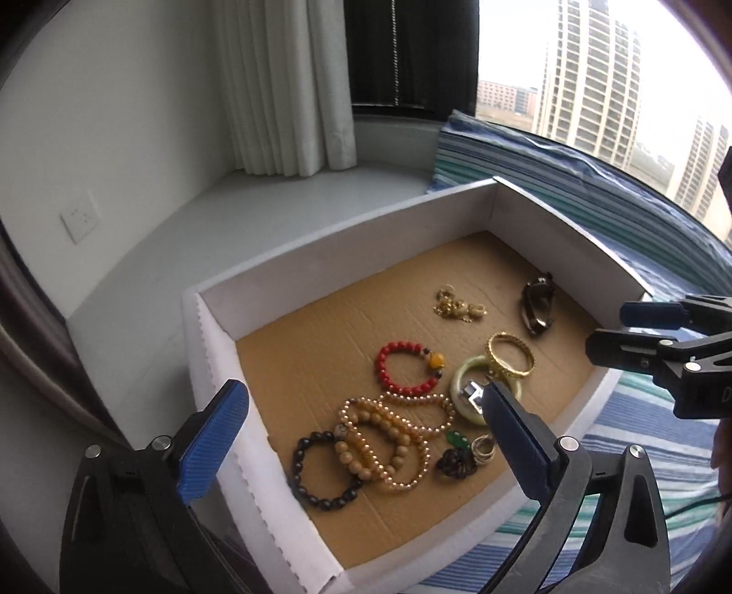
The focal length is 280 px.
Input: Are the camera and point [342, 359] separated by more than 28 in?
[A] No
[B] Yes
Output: [A] No
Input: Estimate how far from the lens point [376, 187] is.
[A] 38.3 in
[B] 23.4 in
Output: [B] 23.4 in
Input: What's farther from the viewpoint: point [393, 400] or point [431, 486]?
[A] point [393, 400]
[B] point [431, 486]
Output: [A] point [393, 400]
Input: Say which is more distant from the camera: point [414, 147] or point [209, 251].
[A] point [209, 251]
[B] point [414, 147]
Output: [B] point [414, 147]
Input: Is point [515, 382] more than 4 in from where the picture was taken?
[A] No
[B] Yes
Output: [B] Yes
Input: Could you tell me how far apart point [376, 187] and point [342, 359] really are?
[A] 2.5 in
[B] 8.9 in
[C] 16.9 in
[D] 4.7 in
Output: [C] 16.9 in
